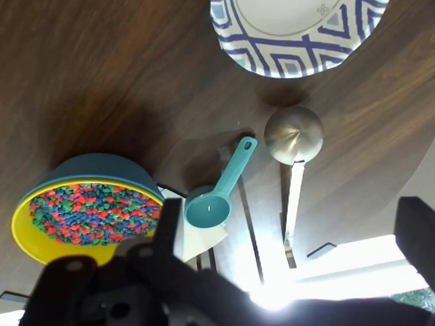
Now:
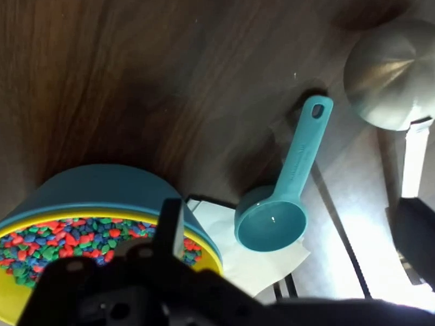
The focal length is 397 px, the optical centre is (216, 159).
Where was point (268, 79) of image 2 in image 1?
[223, 122]
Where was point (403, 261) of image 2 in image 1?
[287, 251]
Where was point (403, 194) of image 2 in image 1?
[289, 203]
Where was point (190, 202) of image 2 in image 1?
[157, 189]
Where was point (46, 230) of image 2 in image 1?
[70, 190]
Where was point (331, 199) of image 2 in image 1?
[247, 201]
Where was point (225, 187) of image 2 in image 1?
[181, 182]
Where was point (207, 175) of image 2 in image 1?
[173, 172]
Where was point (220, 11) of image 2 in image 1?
[205, 83]
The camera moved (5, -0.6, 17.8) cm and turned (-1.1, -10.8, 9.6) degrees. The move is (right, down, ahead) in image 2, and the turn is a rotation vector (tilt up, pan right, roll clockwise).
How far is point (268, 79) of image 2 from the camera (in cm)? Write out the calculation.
Same point in image 1: (223, 122)
Lens distortion: small
Without the rotation = (223, 122) rotated by (1.1, 10.8, -9.6) degrees = (292, 106)
Parallax in y = 106 - 79 = 27 px
Pixels from centre = 106 - 159 = -53 px
Depth = (focal length * move down - pixels from centre * move ahead) / parallax = (397 * (-0.6) - (-53) * 17.8) / 27 = (-238.2 - (-943.4)) / 27 = 705.2 / 27 = 26.1 cm
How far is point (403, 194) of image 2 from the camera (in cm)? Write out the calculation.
Same point in image 1: (289, 203)
Lens distortion: small
Without the rotation = (289, 203) rotated by (1.1, 10.8, -9.6) degrees = (376, 178)
Parallax in x = 376 - 403 = -27 px
Pixels from centre = 376 - 216 = 160 px
Depth = (focal length * move right - pixels from centre * move ahead) / parallax = (397 * 5 - 160 * 17.8) / (-27) = (1985 - 2848) / (-27) = -863 / (-27) = 32.0 cm
